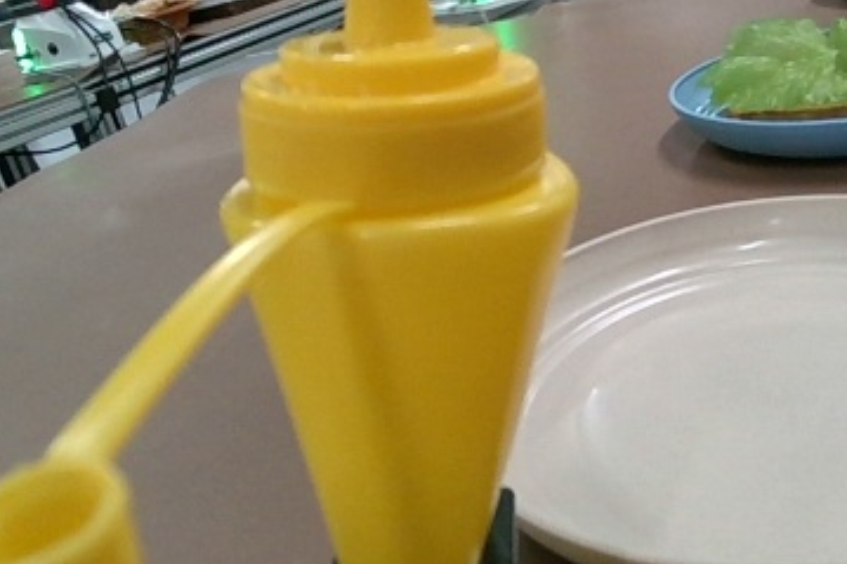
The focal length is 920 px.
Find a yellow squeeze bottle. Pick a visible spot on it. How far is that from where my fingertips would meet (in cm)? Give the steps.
Where the fingertips would meet: at (441, 544), depth: about 16.4 cm
Yellow squeeze bottle: at (397, 312), depth: about 9.6 cm
Ahead = object depth - fingertip depth = 9.6 - 16.4 = -6.8 cm
Right of the fingertips: about 0.0 cm
Down from the fingertips: about -4.9 cm
Straight-line distance = sqrt(ahead^2 + right^2 + down^2) = sqrt((-6.8)^2 + 0.0^2 + (-4.9)^2) = 8.4 cm
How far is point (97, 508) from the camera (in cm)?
7.5
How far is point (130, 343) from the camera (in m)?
0.422
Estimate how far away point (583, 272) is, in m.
0.341
